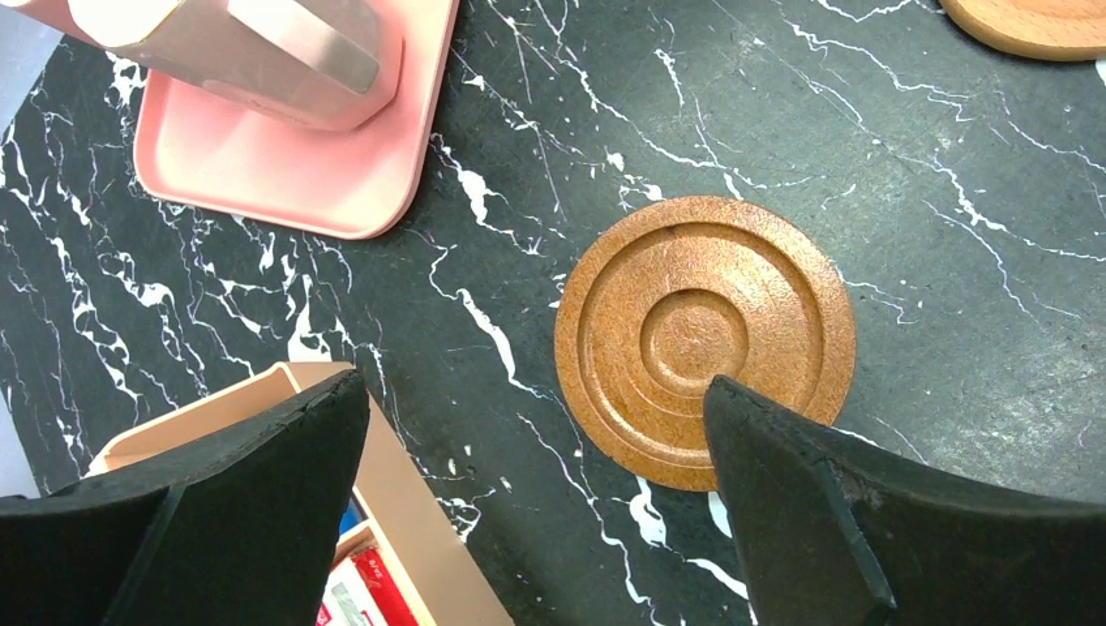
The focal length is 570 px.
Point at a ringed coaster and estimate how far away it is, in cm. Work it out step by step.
Position in the image: (704, 290)
Edge pixels: (570, 409), (831, 263)
Size in pixels = sqrt((831 - 570)^2 + (409 - 263)^2) = 299 px
True size ≈ 10.9 cm
Depth = focal length * true size / size in pixels = 570 * 10.9 / 299 = 20.8 cm
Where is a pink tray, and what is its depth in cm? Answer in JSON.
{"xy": [224, 159], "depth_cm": 33.1}
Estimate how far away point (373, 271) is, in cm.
28.5
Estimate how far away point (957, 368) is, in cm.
18.4
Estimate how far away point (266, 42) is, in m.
0.202
